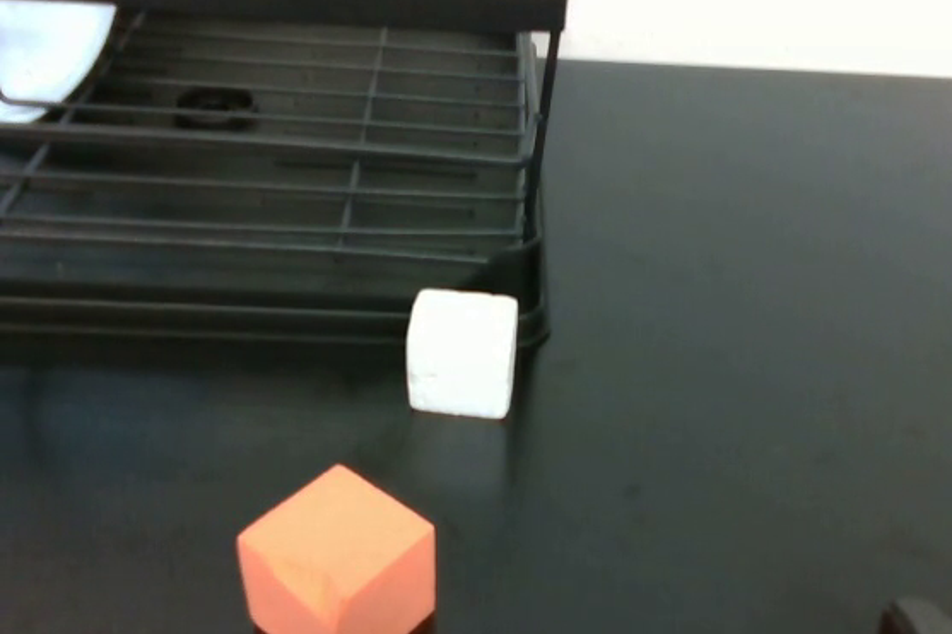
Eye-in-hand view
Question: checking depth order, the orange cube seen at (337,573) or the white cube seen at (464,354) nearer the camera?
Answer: The orange cube

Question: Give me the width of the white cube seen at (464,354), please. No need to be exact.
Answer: 0.04 m

